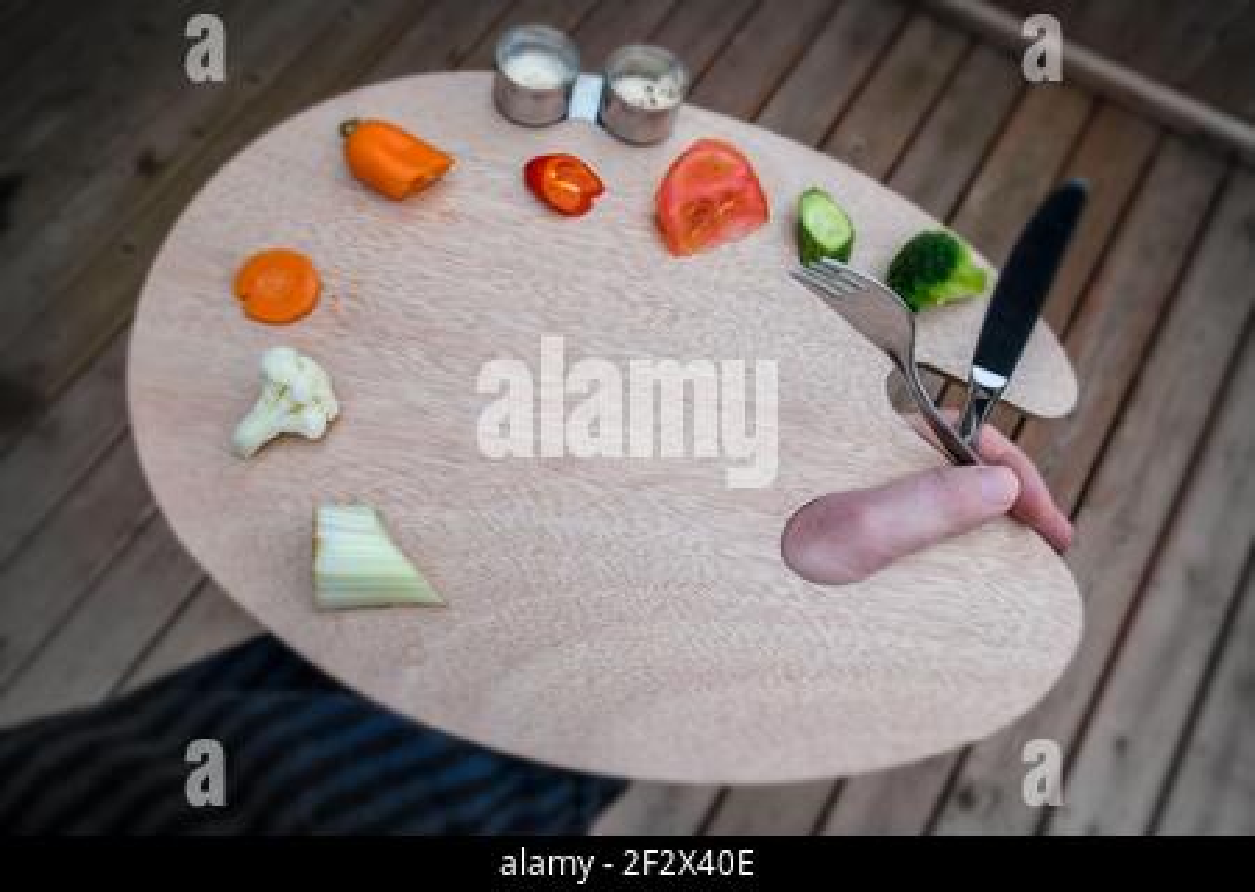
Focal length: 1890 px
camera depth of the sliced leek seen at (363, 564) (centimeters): 67
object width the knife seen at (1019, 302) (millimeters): 17
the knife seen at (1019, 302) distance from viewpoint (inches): 27
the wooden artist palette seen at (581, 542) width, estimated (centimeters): 25
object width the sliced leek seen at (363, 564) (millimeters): 35
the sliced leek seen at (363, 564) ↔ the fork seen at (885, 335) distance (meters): 0.22
